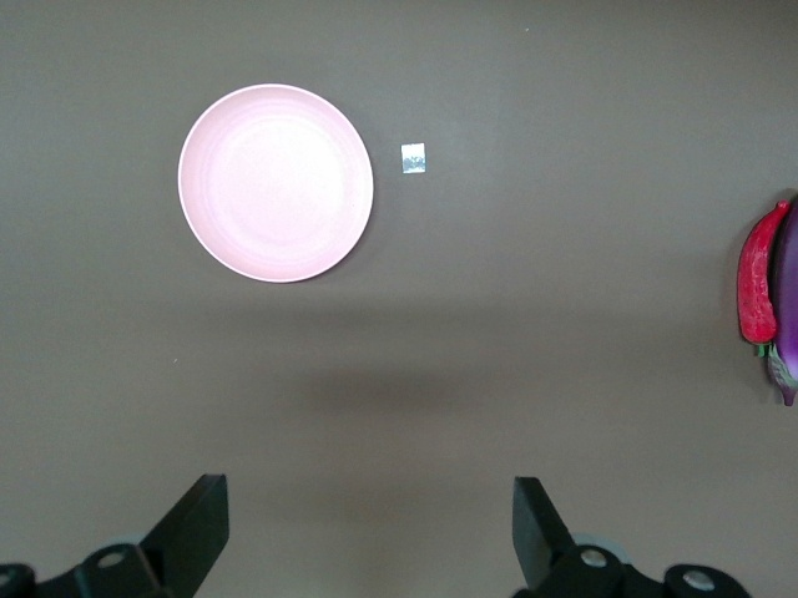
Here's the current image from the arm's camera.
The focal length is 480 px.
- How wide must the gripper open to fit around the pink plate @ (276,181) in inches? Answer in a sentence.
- It's about 7.8 inches across.
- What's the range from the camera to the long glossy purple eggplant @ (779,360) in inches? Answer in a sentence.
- It's about 21.4 inches away.
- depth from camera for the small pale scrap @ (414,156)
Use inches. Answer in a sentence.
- It's roughly 20.3 inches from the lens.
